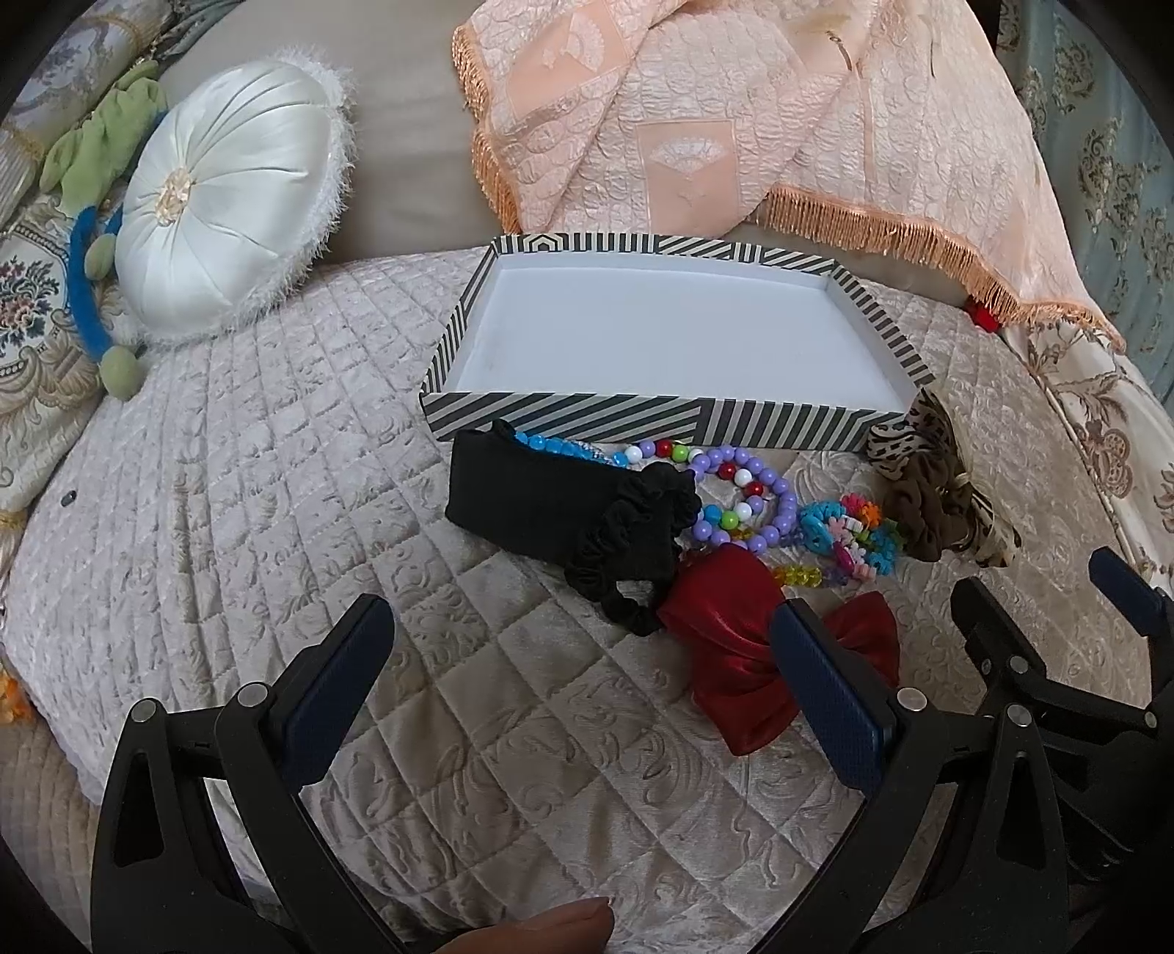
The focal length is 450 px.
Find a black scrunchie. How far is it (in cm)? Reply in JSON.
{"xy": [601, 521], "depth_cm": 16.6}
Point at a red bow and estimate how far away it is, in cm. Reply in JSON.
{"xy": [723, 601], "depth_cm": 15.9}
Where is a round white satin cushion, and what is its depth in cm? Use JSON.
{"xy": [263, 194], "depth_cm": 30.3}
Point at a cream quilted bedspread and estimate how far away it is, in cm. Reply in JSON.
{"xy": [527, 759], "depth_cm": 14.3}
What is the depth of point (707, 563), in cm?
17.2
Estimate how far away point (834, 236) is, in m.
0.389
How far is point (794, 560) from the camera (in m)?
0.195
